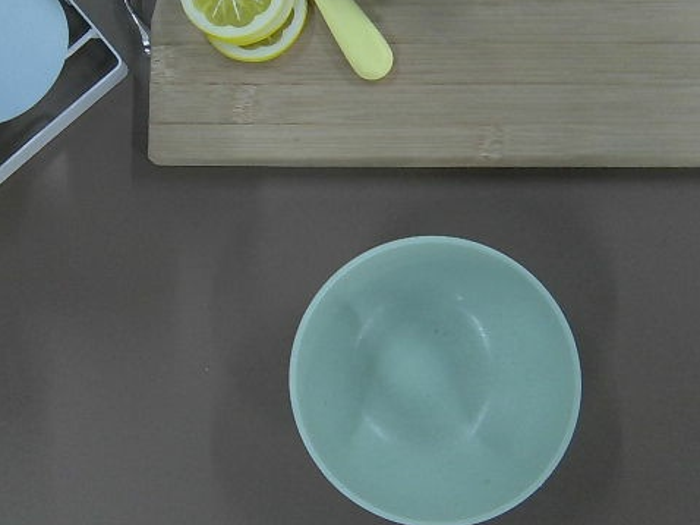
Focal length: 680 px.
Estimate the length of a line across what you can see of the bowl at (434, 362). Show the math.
Physical span ~ 13.6 cm
Edges: (290, 382), (580, 382)
Span in the image = 580 - 290 = 290 px
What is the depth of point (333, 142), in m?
0.375
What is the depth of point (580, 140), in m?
0.368
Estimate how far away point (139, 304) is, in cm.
38.9
